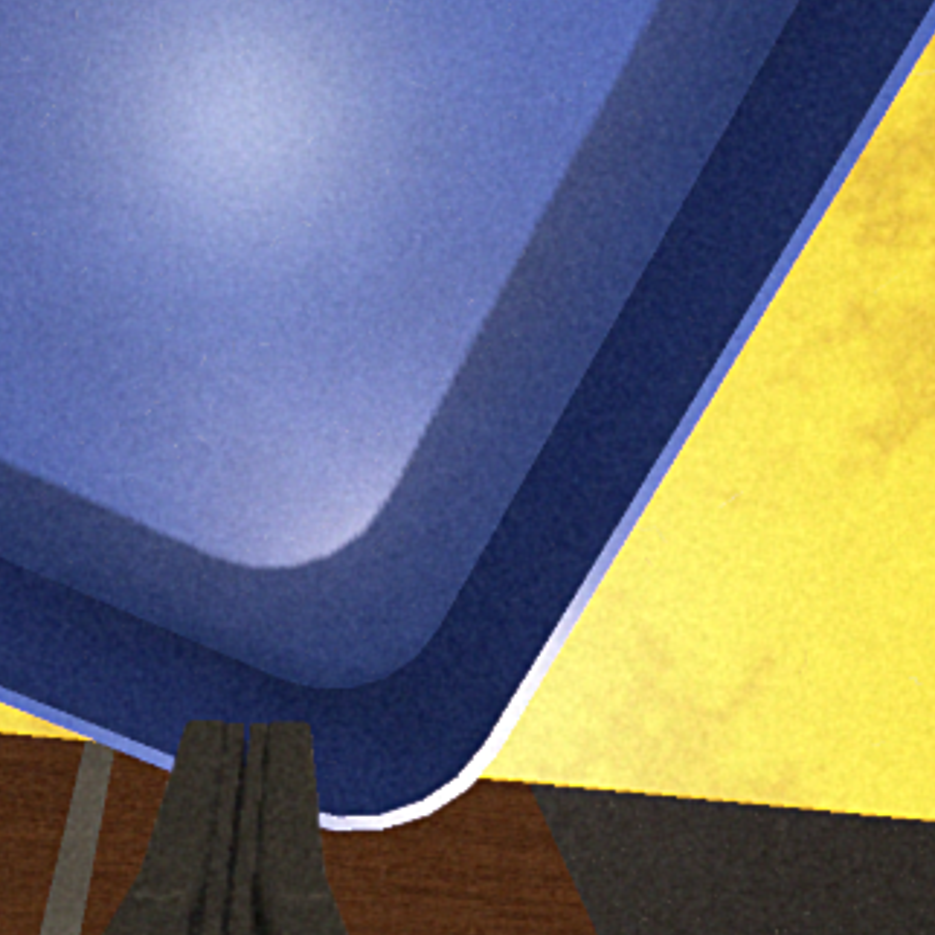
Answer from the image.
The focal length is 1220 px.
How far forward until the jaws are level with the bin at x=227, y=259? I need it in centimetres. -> 18 cm ahead.
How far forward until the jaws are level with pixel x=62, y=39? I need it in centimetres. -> 18 cm ahead.
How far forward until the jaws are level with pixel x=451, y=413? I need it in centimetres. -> 18 cm ahead.
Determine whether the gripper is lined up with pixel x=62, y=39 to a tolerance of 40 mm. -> no
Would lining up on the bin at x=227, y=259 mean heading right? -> no
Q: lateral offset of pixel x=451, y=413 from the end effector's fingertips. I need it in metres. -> Something like 0.04 m right.
